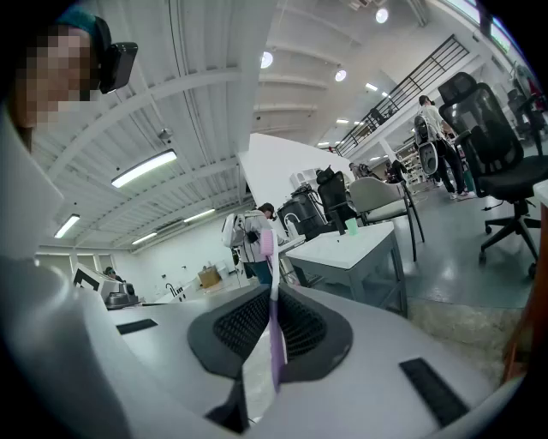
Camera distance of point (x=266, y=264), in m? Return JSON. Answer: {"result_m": 1.439}
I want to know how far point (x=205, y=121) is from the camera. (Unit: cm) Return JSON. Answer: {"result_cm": 150.0}
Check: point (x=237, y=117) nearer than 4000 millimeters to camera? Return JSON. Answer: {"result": true}
